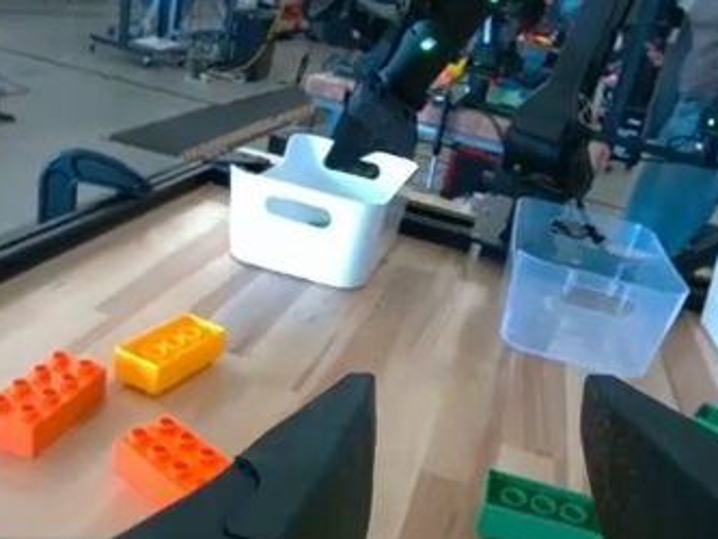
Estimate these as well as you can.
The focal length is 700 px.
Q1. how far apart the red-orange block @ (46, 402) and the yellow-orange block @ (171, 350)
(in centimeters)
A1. 8 centimetres

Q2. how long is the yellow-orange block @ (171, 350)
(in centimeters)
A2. 7 centimetres

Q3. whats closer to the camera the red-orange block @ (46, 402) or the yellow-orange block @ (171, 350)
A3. the red-orange block

